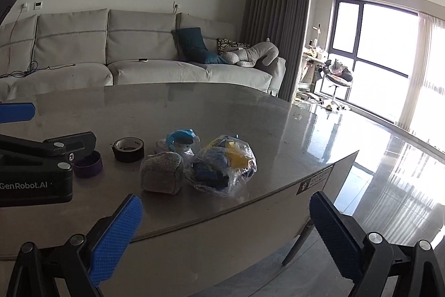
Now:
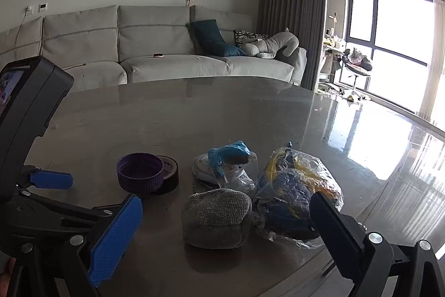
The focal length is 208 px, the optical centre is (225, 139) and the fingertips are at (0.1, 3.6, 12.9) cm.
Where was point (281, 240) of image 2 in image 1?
[202, 188]
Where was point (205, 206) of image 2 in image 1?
[153, 159]
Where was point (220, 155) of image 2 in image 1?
[172, 136]
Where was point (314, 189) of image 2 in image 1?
[231, 157]
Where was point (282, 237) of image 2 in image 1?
[203, 185]
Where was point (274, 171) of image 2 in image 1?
[208, 148]
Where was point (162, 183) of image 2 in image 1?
[130, 153]
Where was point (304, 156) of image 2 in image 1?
[238, 142]
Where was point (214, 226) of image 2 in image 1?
[157, 171]
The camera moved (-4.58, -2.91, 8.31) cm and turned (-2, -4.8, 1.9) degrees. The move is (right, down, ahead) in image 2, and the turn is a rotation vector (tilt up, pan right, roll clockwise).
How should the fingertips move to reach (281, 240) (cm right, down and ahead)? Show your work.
Match in image 1: (202, 188)
Lens distortion: too large to triangulate
Estimated depth ≈ 13.8 cm
Right of the camera ≈ 4.2 cm
Down from the camera ≈ 7.6 cm
From the fingertips = (right, down, depth) − fingertips = (4.2, 7.6, 13.8) − (0.1, 3.6, 12.9) = (4.1, 4.0, 0.9) cm
Between the fingers? no
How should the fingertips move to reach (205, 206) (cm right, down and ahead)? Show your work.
Match in image 1: (153, 159)
Lens distortion: small
With the camera's turn undone = (153, 159) rotated by (2, 4.8, -1.9) degrees = (173, 153)
Shift in y = 153 − 206 = -53 px
Pixels from centre = 153 − 139 = 14 px
Depth = (focal length × move down − pixels from centre × move ahead) ÷ shift = (208 × (-2.91) − 14 × 8.31) ÷ (-53) = (-605.28 − 116.34) ÷ (-53) = -721.62 ÷ (-53) = 13.6 cm
Right of the camera ≈ -1.4 cm
Down from the camera ≈ 4.6 cm
From the fingertips = (right, down, depth) − fingertips = (-1.4, 4.6, 13.6) − (0.1, 3.6, 12.9) = (-1.5, 1.0, 0.7) cm
Between the fingers? maybe
